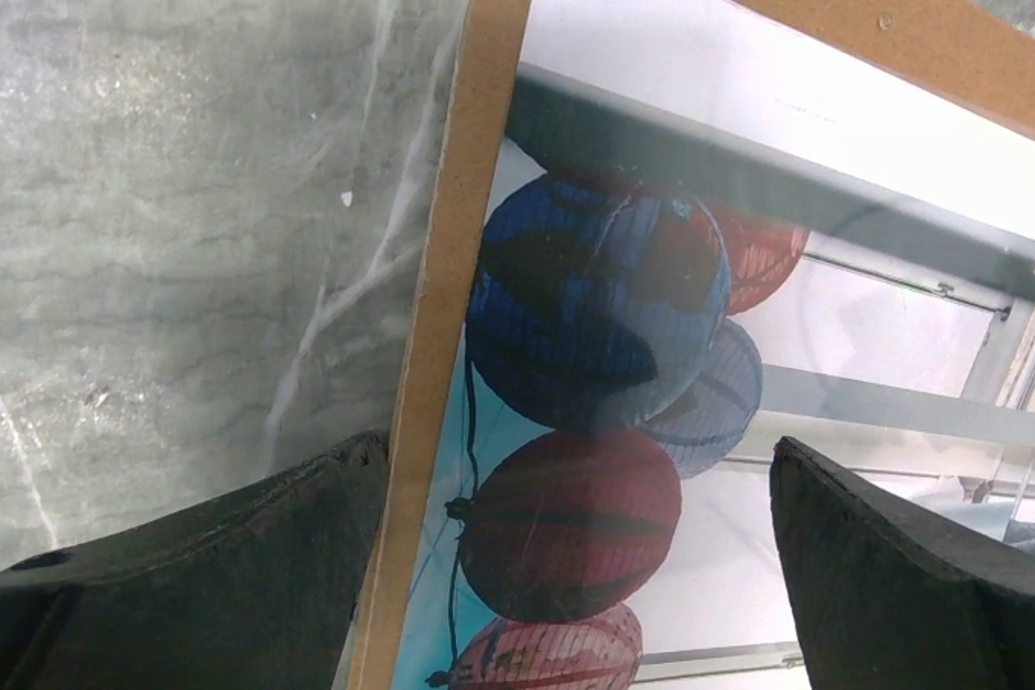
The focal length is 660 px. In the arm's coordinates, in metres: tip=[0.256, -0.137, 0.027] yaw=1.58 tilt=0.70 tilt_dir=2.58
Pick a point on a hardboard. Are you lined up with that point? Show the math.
Hardboard: pixel (999, 75)
Spot straight below the gripper: (549, 419)
Offset right in the image ≈ 0.134 m
Offset up in the image ≈ 0.087 m
Image right, in the arm's axes = (cos(yaw), sin(yaw)) = (cos(1.58), sin(1.58)) = (-0.009, 1.000)
Image up, in the arm's axes = (-sin(yaw), cos(yaw)) = (-1.000, -0.009)
Move = offset right × image right + offset up × image up = 0.134 × (-0.009, 1.000) + 0.087 × (-1.000, -0.009) = (-0.088, 0.133) m
Target = tip + move = (0.256, -0.137) + (-0.088, 0.133) = (0.168, -0.004) m
Distance to move = √((-0.088)² + 0.133²) = 0.159 m
Lined up (within 0.02 m)? 0.159 ≥ 0.02, so no
